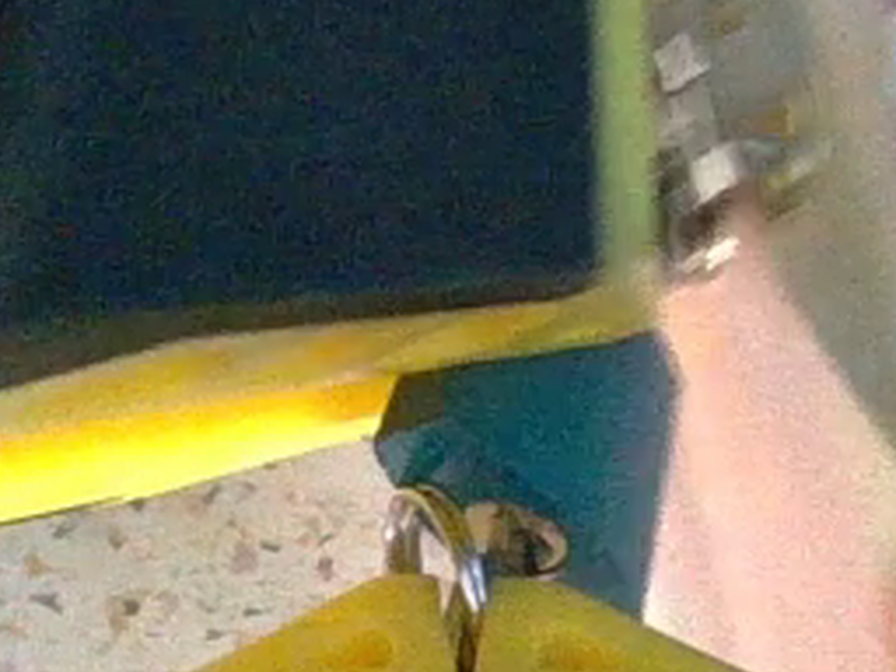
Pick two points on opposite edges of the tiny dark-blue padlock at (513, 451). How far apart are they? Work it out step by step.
Actual span ≈ 2.1 cm
Edge pixels: (383, 427), (662, 479)
Span in pixels = √((662 - 383)² + (479 - 427)²) = 284 px
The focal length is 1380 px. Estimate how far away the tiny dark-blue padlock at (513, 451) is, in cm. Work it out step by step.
Distance from the camera = focal length × actual span / span in pixels = 1380 × 2.1 / 284 = 10.2 cm
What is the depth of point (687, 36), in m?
0.12
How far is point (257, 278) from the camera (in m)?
0.06
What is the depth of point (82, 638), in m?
0.16
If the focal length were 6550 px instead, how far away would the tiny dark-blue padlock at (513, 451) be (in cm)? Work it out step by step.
Distance from the camera = focal length × actual span / span in pixels = 6550 × 2.1 / 284 = 48.4 cm
